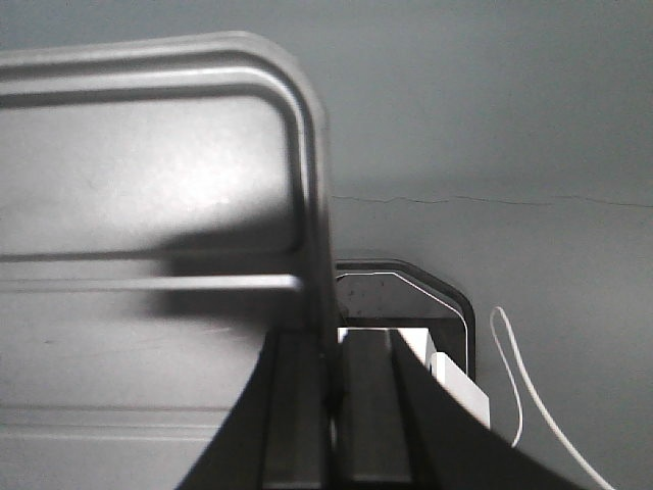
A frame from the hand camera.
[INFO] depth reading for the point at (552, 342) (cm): 91.3
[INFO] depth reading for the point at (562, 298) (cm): 91.9
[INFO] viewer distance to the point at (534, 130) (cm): 91.5
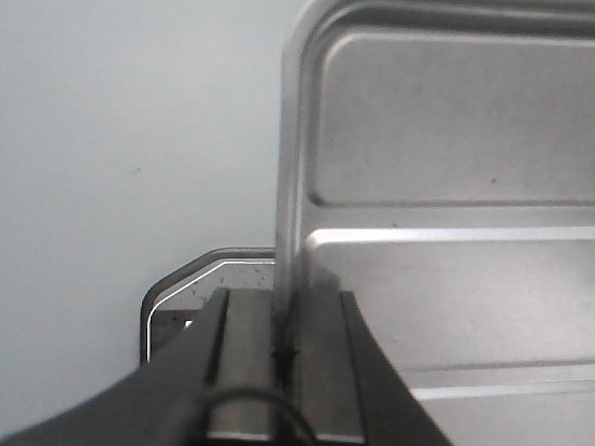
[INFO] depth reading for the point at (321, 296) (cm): 11.6
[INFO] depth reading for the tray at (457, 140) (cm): 12.4
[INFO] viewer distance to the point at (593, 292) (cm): 14.5
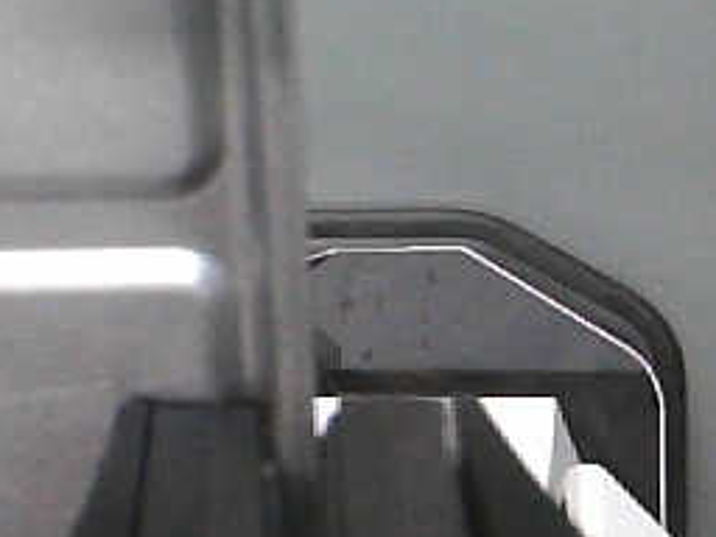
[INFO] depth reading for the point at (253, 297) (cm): 12.1
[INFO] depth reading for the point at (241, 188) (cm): 12.7
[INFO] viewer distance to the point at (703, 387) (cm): 109.1
